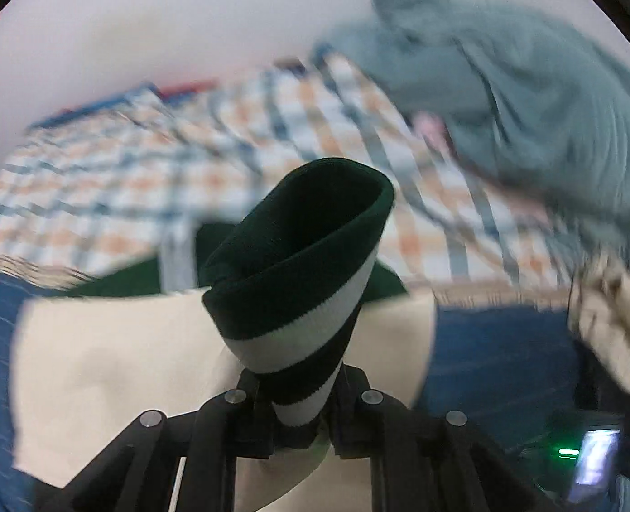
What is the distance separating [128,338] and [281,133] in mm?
402

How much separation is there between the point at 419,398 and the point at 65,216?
25.46 inches

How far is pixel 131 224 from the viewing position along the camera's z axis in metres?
0.377

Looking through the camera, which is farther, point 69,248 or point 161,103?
point 161,103

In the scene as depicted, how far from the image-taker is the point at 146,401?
225 mm

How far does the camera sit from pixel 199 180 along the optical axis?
0.436m

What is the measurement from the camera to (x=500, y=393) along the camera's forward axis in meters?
0.285

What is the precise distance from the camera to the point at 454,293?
368 mm

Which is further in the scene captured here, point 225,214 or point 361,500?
point 225,214

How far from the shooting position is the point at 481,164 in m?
0.381

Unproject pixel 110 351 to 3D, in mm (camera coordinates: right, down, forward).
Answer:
(-233, 107, 241)

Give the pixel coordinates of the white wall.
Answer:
(141, 22)

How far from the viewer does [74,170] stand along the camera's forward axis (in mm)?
433

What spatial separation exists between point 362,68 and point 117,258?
57.7cm

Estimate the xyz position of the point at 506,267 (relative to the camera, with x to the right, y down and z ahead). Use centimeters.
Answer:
(32.7, 1.5, 39.2)

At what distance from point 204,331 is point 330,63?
0.580 meters

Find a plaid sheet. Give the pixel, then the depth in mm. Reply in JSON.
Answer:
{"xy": [118, 176], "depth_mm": 431}

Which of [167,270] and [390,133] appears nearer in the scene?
[167,270]

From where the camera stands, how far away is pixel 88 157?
0.456 m
